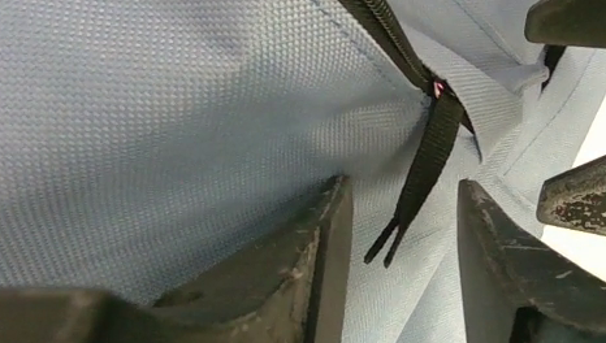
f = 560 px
How far is the surface at (351, 131) from where the picture was taken (cm)?

approx. 13.1 centimetres

Depth check: is the surface at (490, 103) in front of the surface at (26, 163) from the camera's point of view? (Y/N)

N

Please report how much more distance separates the camera from the surface at (27, 268) than from the surface at (522, 300). In cm, please.

approx. 4.5 centimetres

Is the surface at (581, 95) at a shallower depth than the black pull strap at pixel (425, 168)? (Y/N)

N

what is distance of the surface at (362, 183) to the camera
In cm, please.

approx. 14.2 centimetres

how far away is the surface at (522, 300) from the black pull strap at pixel (425, 168)
In cm, please.

approx. 7.0 centimetres

Estimate how far the surface at (490, 103) lies from the surface at (27, 268) in the physical scene. In cm, please.

approx. 11.4 centimetres

